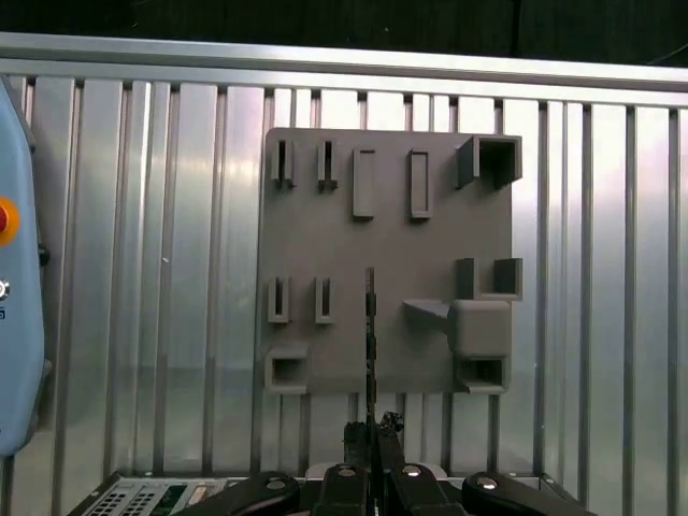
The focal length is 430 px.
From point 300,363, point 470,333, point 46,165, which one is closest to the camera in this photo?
point 470,333

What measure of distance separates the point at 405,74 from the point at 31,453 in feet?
1.441

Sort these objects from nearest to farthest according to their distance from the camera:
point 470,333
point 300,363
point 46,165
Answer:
point 470,333 → point 300,363 → point 46,165

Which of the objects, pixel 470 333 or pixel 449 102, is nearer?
pixel 470 333

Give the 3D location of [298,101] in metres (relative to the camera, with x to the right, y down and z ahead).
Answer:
(-0.037, -0.137, 0.358)

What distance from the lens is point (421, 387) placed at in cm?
35.0

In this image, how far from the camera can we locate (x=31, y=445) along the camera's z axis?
337 millimetres

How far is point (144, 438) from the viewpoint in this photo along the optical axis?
34.4cm

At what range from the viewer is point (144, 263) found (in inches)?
13.75

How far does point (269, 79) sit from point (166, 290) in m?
0.197

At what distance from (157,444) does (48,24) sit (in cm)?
130.7

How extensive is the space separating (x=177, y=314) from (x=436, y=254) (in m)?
0.219

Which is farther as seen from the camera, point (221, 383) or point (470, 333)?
point (221, 383)

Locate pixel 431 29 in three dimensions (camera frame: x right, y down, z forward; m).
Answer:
(0.251, -0.661, 1.193)

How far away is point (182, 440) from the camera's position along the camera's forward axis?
1.134 feet

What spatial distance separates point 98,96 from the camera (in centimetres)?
35.1

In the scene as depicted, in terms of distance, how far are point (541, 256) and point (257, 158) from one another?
25.4 centimetres

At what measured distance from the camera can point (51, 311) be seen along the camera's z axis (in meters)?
0.343

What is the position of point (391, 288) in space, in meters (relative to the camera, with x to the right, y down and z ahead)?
(0.040, 0.020, 0.351)

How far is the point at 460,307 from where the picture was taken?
21.5 cm

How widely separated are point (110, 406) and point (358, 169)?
27.9 centimetres

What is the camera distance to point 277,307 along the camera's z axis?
331mm

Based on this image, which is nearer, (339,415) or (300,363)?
(300,363)
